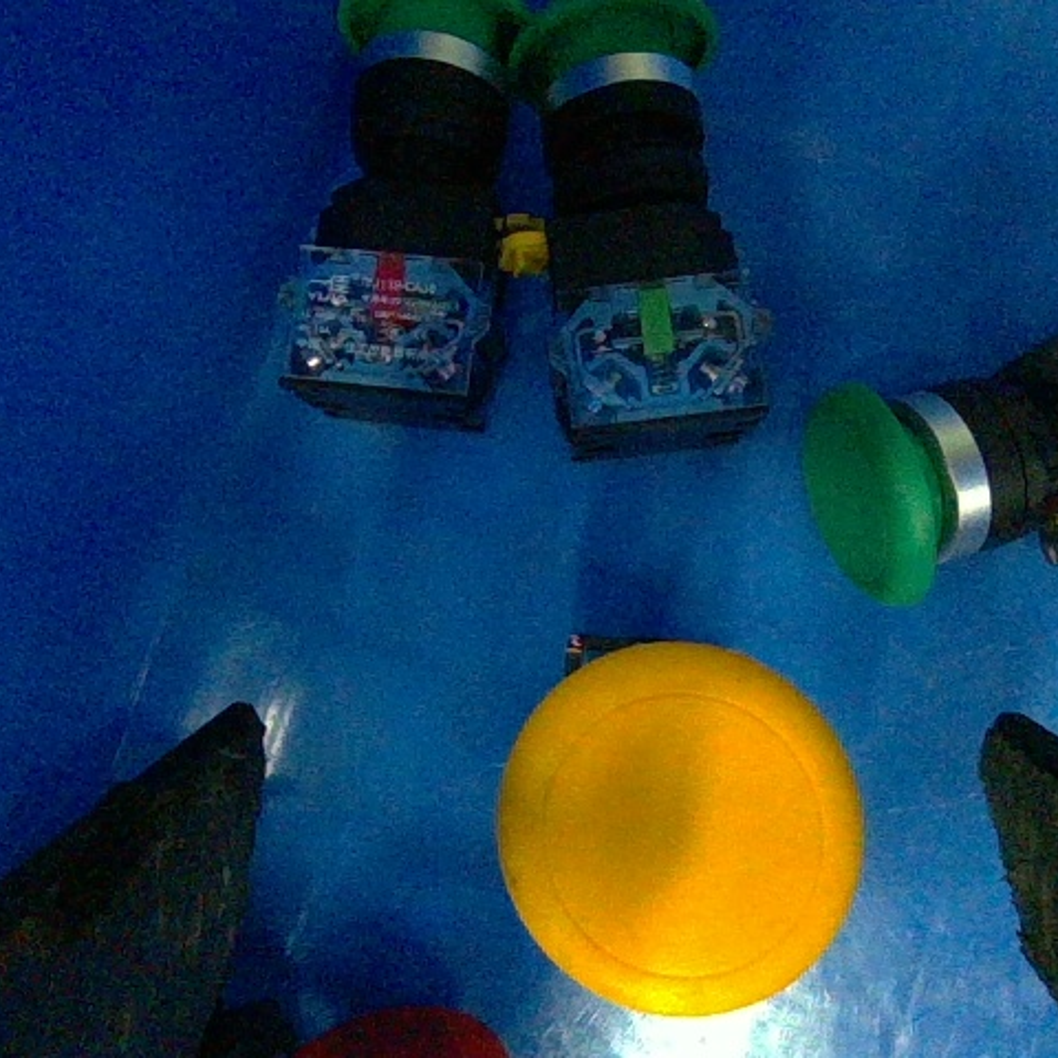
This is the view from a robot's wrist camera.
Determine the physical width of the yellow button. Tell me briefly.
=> The estimated width of the yellow button is 37 mm.
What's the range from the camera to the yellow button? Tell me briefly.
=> In this image, the depth of the yellow button is roughly 88 mm.
